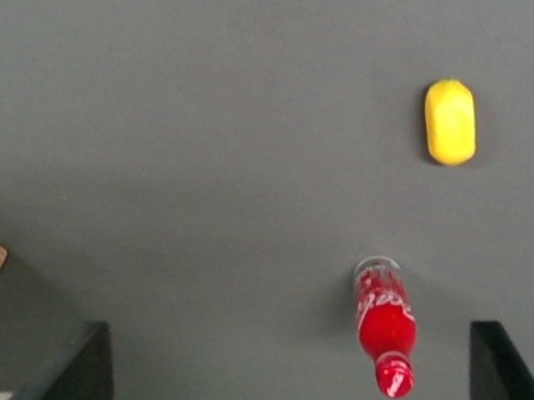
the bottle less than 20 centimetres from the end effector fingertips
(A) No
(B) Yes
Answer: (A) No
